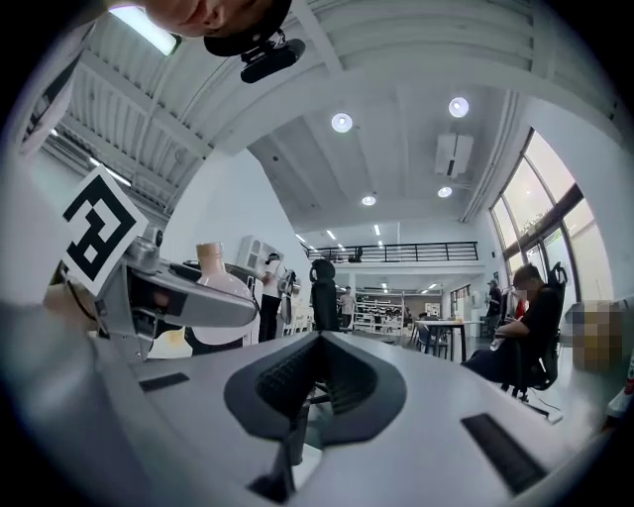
Question: What's the as-the-crow-flies distance from the surface at 424,304 to the surface at 323,262, in cm? A rough figure will do. Say it as you would aloud.
Answer: Seven hundred twelve centimetres.

Question: Calculate the distance from the surface at 304,186 to the surface at 282,150. (Unit: cm) A rough figure will do. Say it as you would aloud.
Answer: One hundred eighty-two centimetres.

Question: The surface at 323,262 and the surface at 424,304: which of them is farther from the lens?
Answer: The surface at 424,304.

Question: The surface at 282,150 is how far from the camera, in cm? A rough figure will do. Say it as you would aloud.
Answer: Four hundred fifty-three centimetres.

